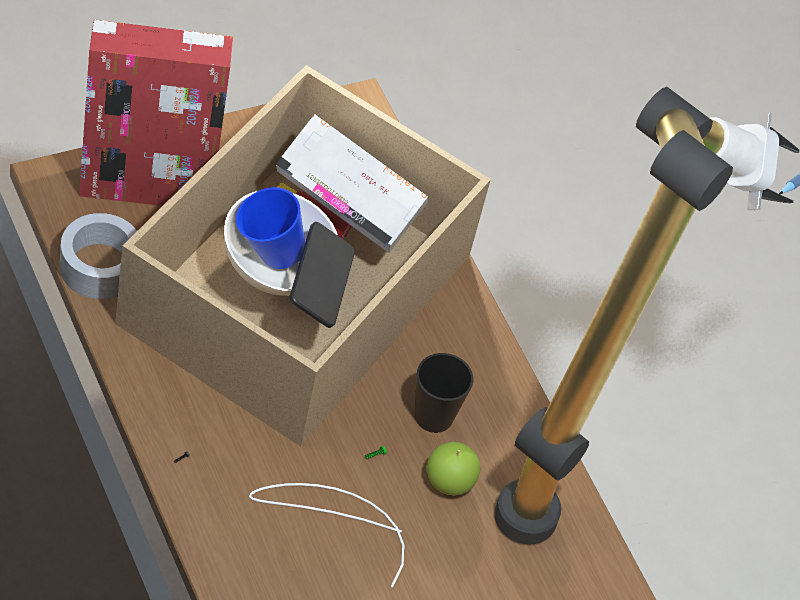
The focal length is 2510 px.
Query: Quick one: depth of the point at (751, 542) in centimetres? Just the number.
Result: 407
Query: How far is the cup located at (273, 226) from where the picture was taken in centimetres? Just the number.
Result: 329
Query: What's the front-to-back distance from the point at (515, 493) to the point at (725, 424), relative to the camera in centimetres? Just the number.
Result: 105
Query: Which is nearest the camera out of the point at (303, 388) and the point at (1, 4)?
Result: point at (303, 388)
